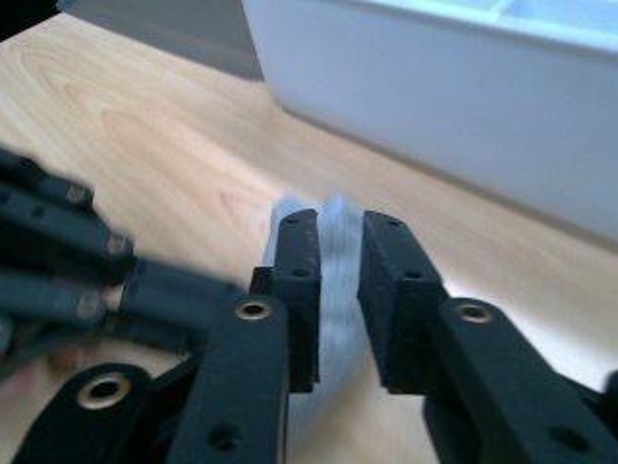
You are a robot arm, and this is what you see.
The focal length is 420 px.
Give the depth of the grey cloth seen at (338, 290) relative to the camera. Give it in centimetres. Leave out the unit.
16.0
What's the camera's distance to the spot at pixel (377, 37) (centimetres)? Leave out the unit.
16.3
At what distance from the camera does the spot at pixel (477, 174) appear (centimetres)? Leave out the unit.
17.8
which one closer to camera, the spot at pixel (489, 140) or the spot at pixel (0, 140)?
spot at pixel (489, 140)
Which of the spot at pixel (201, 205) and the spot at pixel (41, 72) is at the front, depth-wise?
spot at pixel (201, 205)
